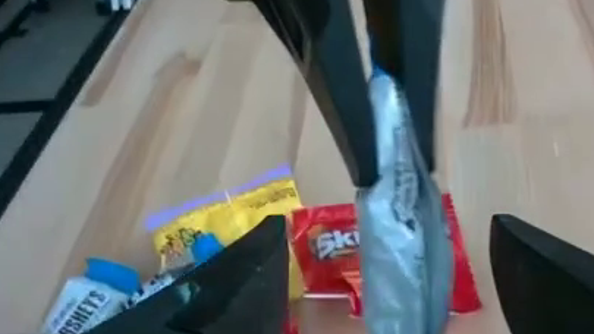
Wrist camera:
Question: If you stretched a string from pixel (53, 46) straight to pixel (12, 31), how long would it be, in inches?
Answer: 11.7 inches

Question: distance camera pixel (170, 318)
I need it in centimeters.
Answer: 6.5 centimeters

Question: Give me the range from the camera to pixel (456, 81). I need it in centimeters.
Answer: 29.1 centimeters

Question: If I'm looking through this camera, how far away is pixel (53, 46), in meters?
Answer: 1.982 meters

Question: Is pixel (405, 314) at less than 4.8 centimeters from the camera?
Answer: no

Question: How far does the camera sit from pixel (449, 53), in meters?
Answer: 0.309 meters

